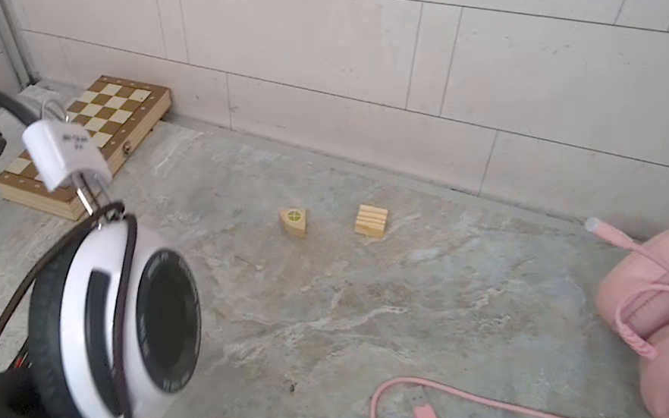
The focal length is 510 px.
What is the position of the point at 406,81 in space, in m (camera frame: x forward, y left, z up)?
(0.596, -0.073, 0.133)

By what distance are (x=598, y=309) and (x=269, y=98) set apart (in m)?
0.410

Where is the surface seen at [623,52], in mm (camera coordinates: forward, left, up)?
(511, -244, 130)

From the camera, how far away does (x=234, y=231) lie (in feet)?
1.876

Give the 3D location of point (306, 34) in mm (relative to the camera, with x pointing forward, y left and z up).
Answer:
(594, 37, 190)

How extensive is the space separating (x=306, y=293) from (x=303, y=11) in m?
0.295

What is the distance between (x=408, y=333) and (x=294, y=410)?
0.127 metres

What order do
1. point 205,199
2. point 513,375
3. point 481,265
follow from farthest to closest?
point 205,199 → point 481,265 → point 513,375

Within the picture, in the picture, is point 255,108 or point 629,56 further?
point 255,108

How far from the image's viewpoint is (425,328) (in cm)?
51.0

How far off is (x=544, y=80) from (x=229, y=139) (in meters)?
0.368

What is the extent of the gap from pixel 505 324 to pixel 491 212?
0.438 feet

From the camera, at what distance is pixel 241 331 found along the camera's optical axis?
49.0cm

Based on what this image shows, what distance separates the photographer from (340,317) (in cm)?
51.0

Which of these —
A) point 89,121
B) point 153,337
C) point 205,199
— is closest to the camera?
point 153,337

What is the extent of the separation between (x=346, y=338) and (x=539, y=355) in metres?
0.164

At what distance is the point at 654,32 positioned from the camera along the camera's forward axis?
49.3cm

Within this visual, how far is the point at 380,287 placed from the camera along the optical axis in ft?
1.761

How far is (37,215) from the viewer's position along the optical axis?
1.864 feet

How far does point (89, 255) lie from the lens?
0.225m

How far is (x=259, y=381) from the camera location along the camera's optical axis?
0.460 m
